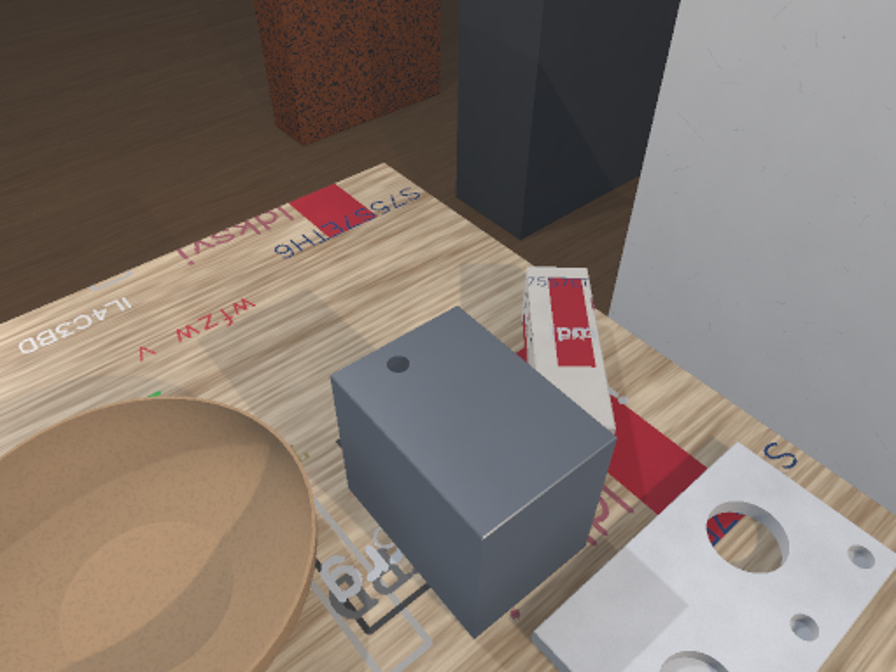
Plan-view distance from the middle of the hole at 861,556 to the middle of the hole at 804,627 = 4 centimetres
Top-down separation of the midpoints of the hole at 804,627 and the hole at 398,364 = 17 centimetres
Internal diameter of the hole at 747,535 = 3 centimetres
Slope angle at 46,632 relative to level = 23 degrees
